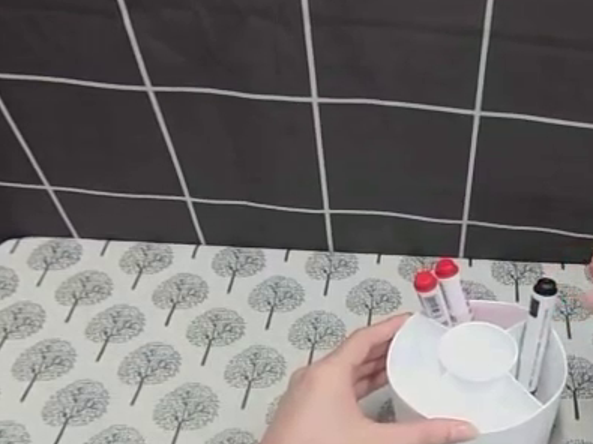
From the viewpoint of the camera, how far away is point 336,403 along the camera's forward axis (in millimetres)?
414

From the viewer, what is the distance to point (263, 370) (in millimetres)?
590

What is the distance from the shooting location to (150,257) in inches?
27.89

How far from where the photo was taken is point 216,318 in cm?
64.2

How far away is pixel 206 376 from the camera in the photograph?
0.592 metres

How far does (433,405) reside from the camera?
419 mm

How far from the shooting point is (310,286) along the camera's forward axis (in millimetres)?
657

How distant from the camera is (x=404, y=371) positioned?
441 mm

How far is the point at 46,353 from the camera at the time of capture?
0.634 metres
